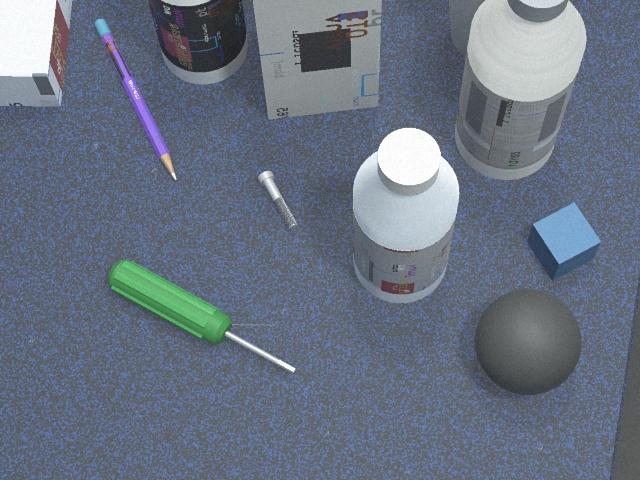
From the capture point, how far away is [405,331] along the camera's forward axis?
0.753 metres

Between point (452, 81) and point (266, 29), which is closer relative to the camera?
point (266, 29)

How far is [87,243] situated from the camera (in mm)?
777

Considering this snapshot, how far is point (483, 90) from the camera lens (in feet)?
2.305

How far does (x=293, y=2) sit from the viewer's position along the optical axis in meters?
0.685

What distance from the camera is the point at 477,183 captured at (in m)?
0.785

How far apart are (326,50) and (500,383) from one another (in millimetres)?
203

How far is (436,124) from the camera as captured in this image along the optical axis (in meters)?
0.800

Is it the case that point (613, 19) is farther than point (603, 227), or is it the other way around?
point (613, 19)

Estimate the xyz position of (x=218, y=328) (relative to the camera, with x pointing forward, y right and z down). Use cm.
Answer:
(73.6, -5.6, 4.9)

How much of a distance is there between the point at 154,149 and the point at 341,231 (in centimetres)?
12.3

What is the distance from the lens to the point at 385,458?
28.60 inches

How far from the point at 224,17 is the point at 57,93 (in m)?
0.118

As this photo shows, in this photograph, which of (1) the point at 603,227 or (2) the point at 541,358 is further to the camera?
(1) the point at 603,227

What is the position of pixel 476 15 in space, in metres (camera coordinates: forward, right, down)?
(0.691, 0.080, -0.115)

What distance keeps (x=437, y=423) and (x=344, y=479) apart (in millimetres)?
59

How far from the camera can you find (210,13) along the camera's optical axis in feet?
2.437
